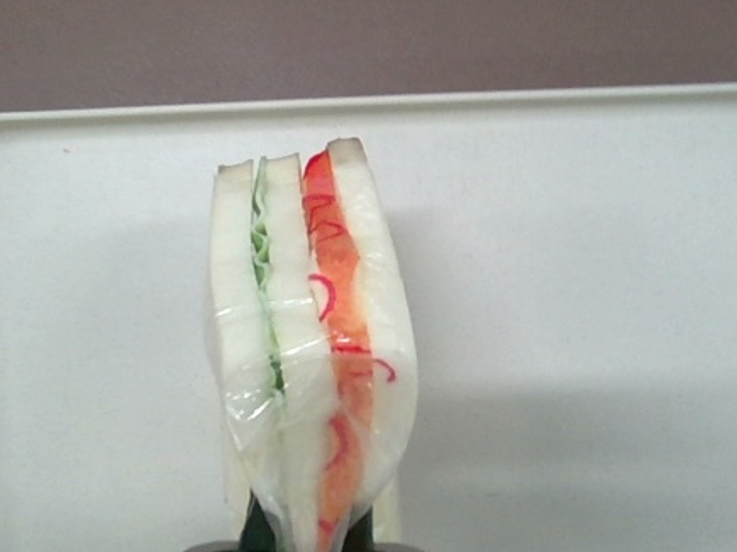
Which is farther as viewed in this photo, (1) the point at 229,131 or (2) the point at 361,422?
(1) the point at 229,131

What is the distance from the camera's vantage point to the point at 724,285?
28.9 cm

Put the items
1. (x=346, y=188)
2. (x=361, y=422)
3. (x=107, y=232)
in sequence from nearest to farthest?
1. (x=361, y=422)
2. (x=346, y=188)
3. (x=107, y=232)

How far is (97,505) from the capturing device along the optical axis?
286 millimetres

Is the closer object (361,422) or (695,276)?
(361,422)

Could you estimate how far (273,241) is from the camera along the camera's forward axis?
17.0cm

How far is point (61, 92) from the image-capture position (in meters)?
0.29

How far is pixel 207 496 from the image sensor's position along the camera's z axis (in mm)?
287

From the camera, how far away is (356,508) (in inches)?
5.37

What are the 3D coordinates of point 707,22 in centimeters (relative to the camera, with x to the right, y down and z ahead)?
(14.7, -11.0, 29.0)

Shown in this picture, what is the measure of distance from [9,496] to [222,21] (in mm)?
230

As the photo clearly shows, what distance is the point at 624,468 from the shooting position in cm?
28.8

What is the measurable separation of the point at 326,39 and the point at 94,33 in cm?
10.1

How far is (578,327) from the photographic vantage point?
0.29m

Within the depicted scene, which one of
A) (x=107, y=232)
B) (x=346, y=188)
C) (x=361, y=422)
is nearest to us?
(x=361, y=422)

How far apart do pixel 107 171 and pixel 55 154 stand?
0.078 feet

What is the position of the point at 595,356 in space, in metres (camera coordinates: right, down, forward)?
(0.100, 0.036, 0.288)

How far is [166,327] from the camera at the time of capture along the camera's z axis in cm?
28.6

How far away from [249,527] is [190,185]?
18.7 centimetres

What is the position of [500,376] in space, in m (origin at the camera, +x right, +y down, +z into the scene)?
(0.058, 0.044, 0.287)

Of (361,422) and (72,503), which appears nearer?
(361,422)

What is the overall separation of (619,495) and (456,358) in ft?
0.32

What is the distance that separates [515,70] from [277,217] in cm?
16.1
